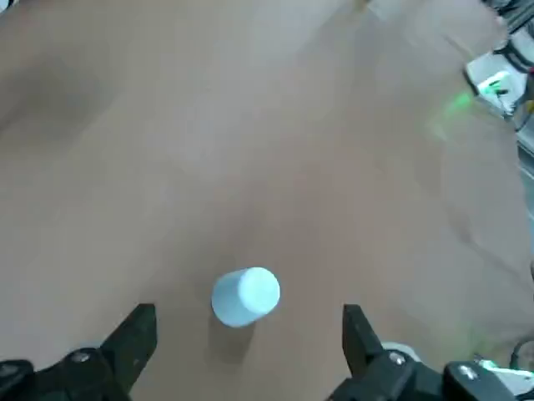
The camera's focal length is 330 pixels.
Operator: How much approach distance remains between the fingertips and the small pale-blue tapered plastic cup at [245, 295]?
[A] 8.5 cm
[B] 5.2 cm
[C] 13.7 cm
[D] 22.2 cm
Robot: [D]
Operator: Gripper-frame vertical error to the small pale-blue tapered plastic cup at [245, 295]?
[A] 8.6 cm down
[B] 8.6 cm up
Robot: [A]
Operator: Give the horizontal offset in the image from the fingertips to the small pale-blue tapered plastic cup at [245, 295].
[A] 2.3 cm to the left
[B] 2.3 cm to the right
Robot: [A]
